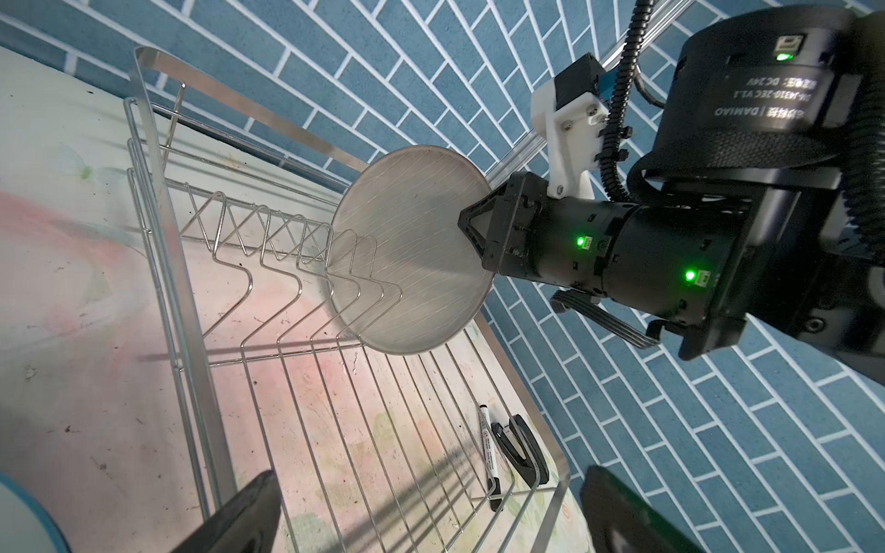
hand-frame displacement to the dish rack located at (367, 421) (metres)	left 0.061; down 0.155; forward 0.171
